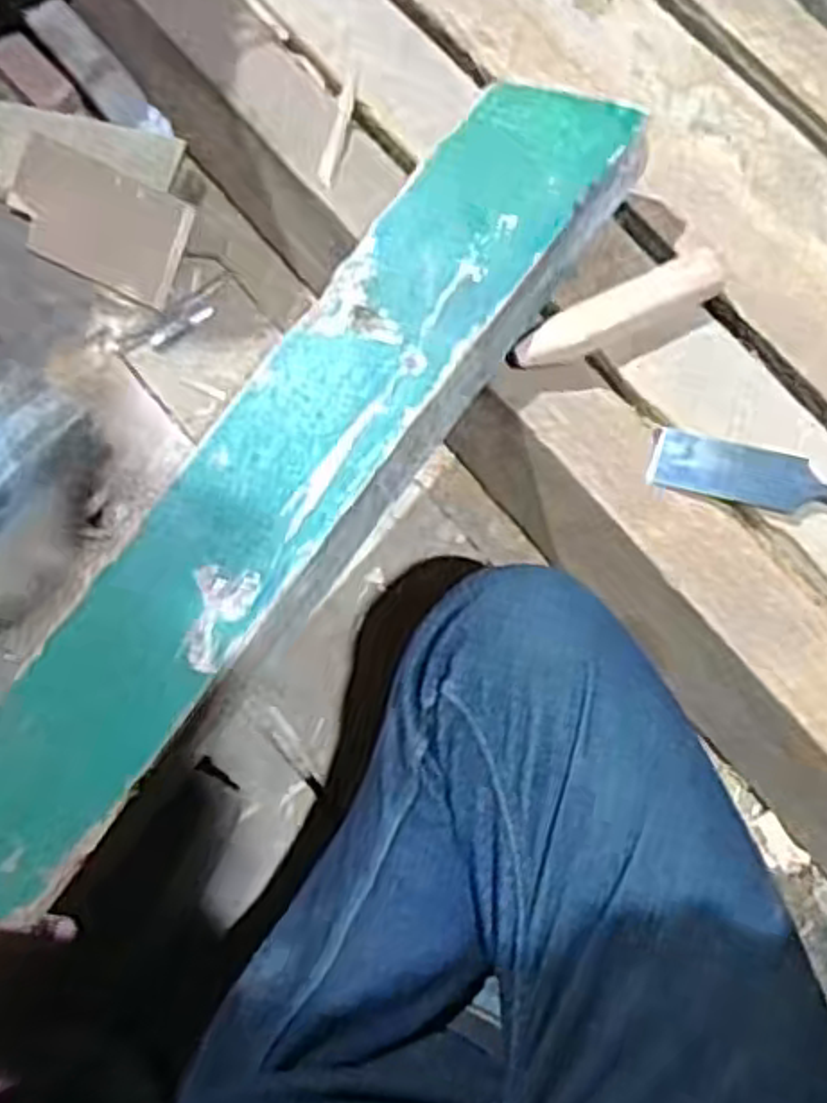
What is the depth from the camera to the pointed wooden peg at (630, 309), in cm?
66.4
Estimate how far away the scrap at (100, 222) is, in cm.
80.3
